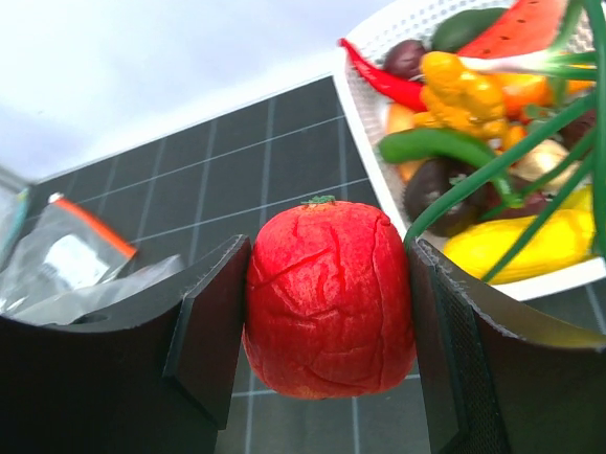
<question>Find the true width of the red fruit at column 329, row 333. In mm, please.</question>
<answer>51</answer>
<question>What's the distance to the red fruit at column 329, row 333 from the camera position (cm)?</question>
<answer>11.3</answer>
